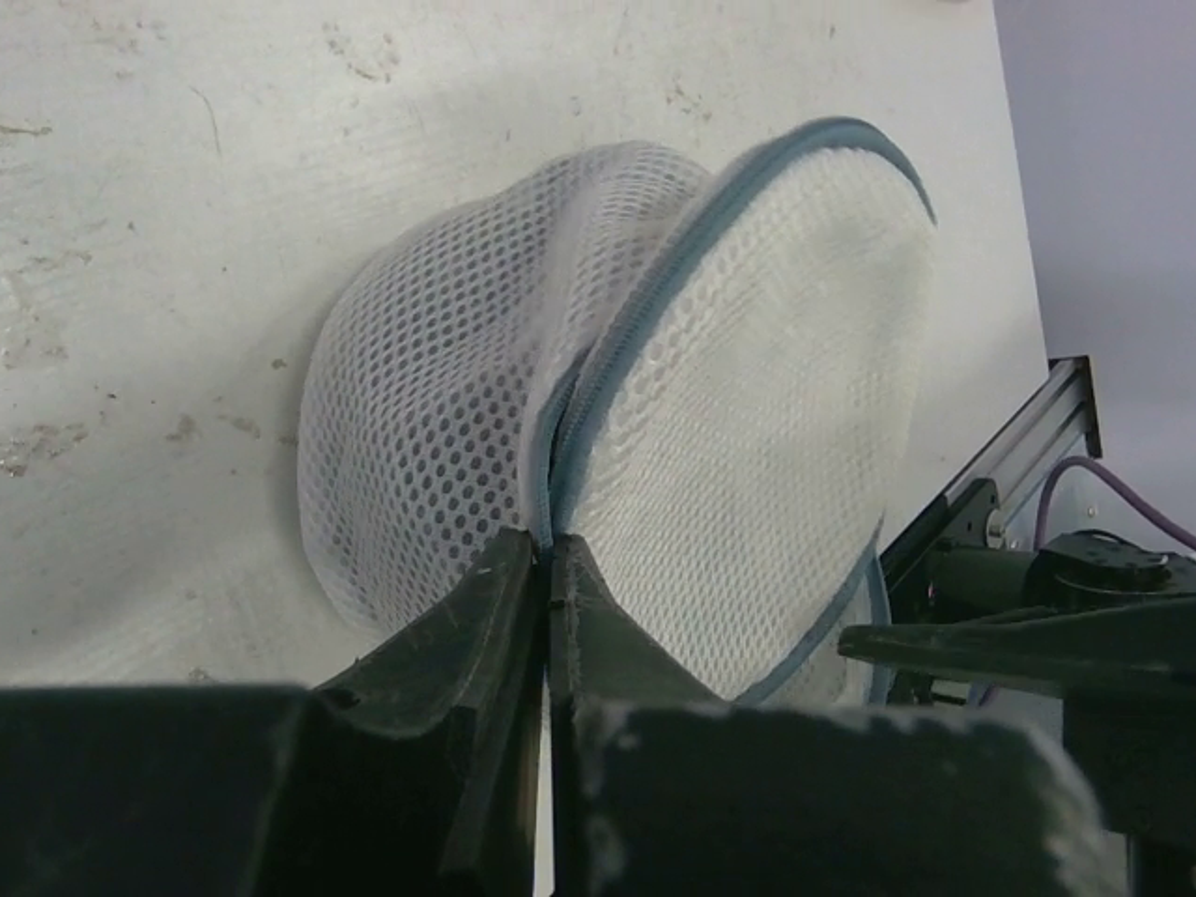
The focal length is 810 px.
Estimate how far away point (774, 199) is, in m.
0.177
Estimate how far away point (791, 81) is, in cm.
40.0
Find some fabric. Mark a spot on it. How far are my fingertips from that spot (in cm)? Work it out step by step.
Where the fingertips would meet: pixel (545, 550), depth ≈ 14.9 cm
Fabric: pixel (613, 369), depth ≈ 15.4 cm
Forward = object depth - fingertip depth = 15.4 - 14.9 = 0.5 cm
Right of the fingertips ≈ 1.3 cm
Down from the fingertips ≈ -3.4 cm
Total distance = √(forward² + right² + down²) = √(0.5² + 1.3² + (-3.4)²) = 3.7 cm
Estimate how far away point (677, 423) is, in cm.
18.1
